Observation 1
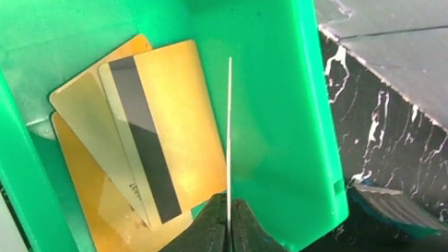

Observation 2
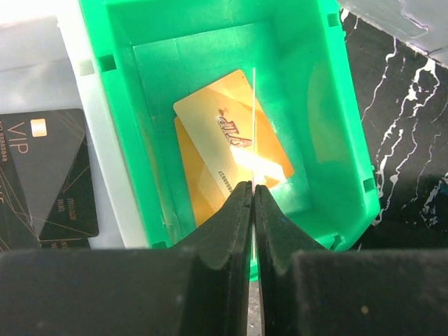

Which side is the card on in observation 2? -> left
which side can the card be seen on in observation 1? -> left
